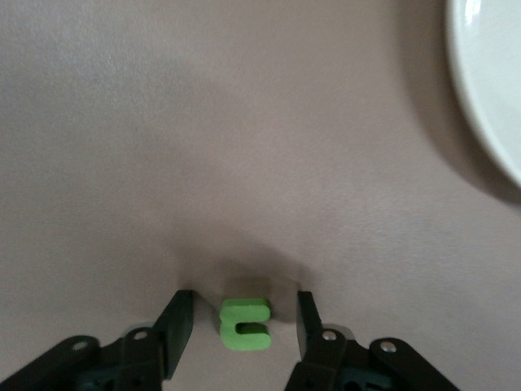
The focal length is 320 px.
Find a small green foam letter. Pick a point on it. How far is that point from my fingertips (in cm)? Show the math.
Where the fingertips would meet: pixel (243, 318), depth ~ 16.4 cm
Small green foam letter: pixel (241, 331), depth ~ 15.1 cm
Forward = object depth - fingertip depth = 15.1 - 16.4 = -1.3 cm
Right of the fingertips ~ 0.0 cm
Down from the fingertips ~ 0.1 cm
Total distance = sqrt(forward**2 + right**2 + down**2) = sqrt((-1.3)**2 + 0.0**2 + 0.1**2) = 1.3 cm
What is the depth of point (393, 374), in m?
0.095
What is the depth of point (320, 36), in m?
0.142
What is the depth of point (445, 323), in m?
0.162
